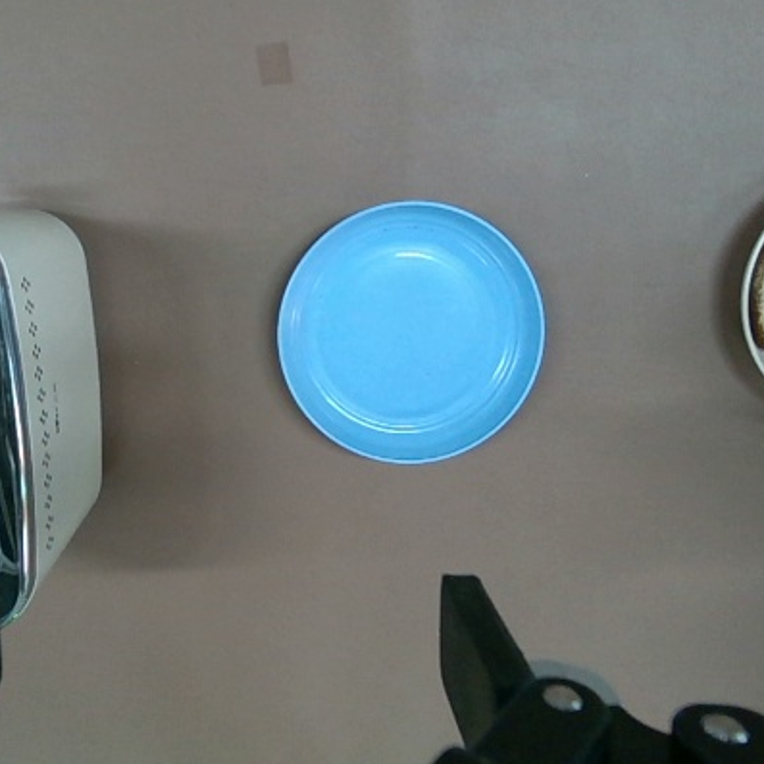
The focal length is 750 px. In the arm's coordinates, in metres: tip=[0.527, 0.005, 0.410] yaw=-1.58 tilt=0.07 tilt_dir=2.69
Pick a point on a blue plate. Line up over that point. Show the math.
Blue plate: at (412, 306)
Spot straight below the gripper: (274, 308)
Error right in the image ~ 0.106 m
Error up in the image ~ 0.000 m
Image right, in the arm's axes = (cos(yaw), sin(yaw)) = (cos(-1.58), sin(-1.58)) = (-0.009, -1.000)
Image up, in the arm's axes = (-sin(yaw), cos(yaw)) = (1.000, -0.009)
Move = error right * image right + error up * image up = 0.106 * (-0.009, -1.000) + 0.000 * (1.000, -0.009) = (-0.001, -0.106) m
Goal = tip + move = (0.527, 0.005) + (-0.001, -0.106) = (0.526, -0.101) m
Length of the move = sqrt((-0.001)**2 + (-0.106)**2) = 0.106 m
Lined up already (within 0.02 m)? 0.106 >= 0.02, so no
